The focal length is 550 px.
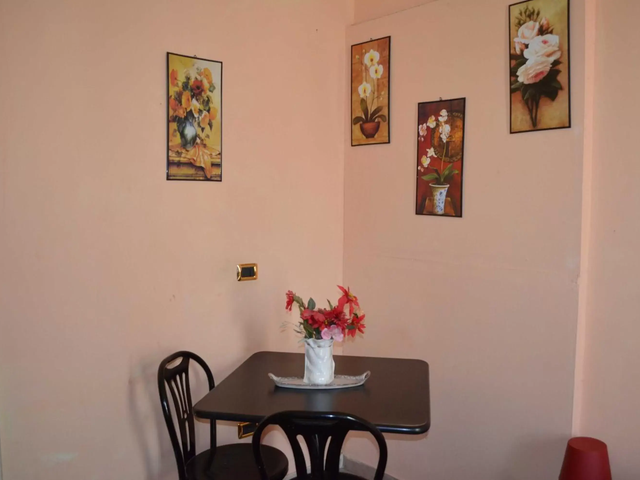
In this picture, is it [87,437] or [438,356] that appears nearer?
[87,437]

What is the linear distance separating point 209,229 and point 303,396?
3.24 feet

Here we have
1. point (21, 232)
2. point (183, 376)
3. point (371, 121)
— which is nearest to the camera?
point (21, 232)

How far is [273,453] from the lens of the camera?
7.46ft

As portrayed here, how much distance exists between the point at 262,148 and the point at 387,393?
1.40 m

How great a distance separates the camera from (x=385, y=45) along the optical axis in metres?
2.89

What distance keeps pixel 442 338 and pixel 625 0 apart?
1.66 metres

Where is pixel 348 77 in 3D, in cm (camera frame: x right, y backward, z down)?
(16, -309, -92)

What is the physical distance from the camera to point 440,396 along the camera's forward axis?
2742mm

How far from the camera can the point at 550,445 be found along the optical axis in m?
2.34

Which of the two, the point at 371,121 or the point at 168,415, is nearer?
the point at 168,415

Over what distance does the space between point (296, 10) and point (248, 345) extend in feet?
5.77

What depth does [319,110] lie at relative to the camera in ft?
9.91

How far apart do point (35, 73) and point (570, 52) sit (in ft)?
6.89

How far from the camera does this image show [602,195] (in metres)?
2.24

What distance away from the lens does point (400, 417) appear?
1.78 m

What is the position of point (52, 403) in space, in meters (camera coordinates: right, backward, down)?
(-1.04, -2.17, 0.64)

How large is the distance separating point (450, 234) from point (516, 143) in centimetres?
53

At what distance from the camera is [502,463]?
2509mm

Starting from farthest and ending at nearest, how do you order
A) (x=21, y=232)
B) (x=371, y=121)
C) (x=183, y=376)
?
(x=371, y=121), (x=183, y=376), (x=21, y=232)

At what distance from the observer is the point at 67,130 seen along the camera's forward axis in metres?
2.17

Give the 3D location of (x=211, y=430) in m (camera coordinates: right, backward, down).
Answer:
(-0.48, -2.43, 0.84)
